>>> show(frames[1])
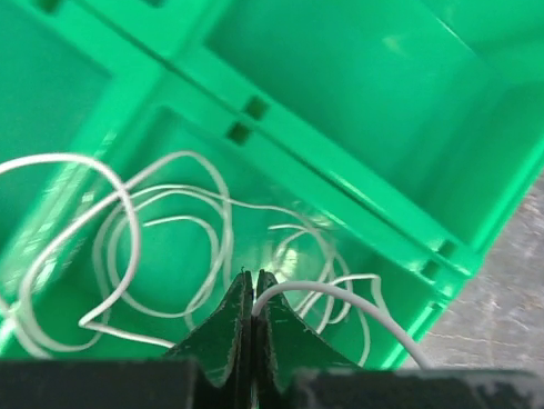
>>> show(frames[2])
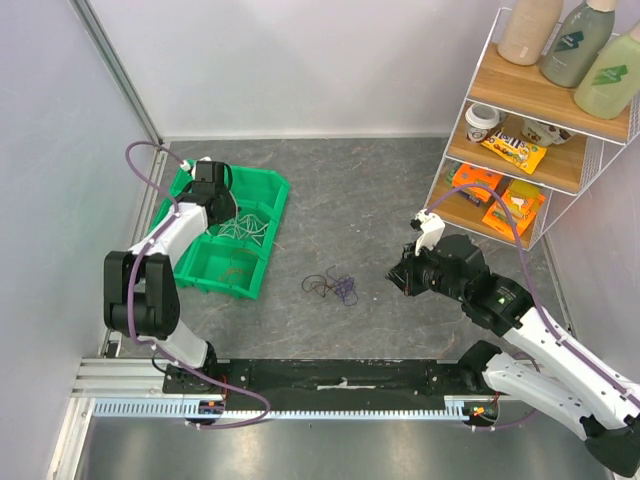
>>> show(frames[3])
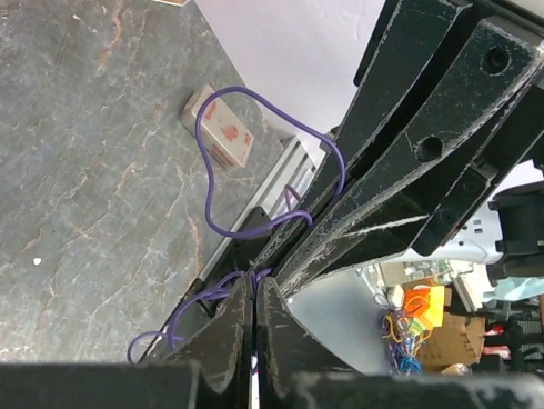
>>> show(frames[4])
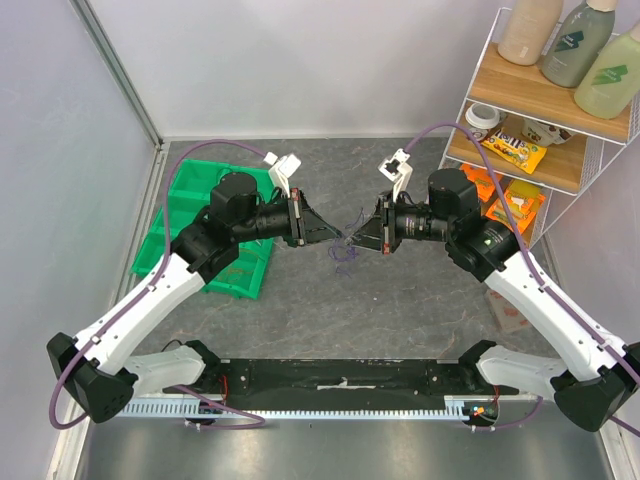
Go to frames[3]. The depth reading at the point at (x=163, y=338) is 485 mm.
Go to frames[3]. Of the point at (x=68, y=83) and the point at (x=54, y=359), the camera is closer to the point at (x=54, y=359).
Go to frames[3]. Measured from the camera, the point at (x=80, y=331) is 414 mm away.
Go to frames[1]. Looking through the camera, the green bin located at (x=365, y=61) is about 226 mm away.
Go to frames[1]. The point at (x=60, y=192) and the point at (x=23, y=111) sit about 92 mm from each other.
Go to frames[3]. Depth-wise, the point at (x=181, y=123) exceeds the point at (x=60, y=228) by 172 mm.
